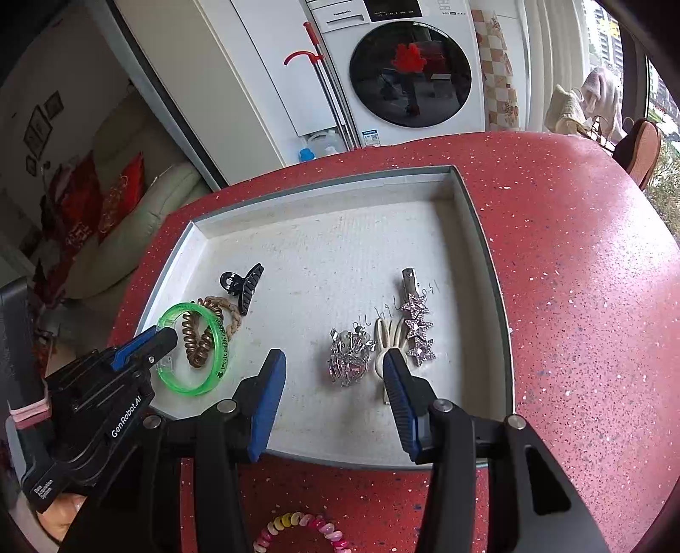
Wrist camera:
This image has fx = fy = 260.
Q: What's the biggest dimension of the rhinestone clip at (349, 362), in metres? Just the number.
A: 0.034
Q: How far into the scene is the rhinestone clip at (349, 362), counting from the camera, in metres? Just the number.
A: 0.148
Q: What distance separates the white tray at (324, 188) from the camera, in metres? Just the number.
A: 0.222
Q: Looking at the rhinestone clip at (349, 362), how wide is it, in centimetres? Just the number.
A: 2.3
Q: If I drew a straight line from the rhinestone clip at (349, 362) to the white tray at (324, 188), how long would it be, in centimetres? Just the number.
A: 15.3
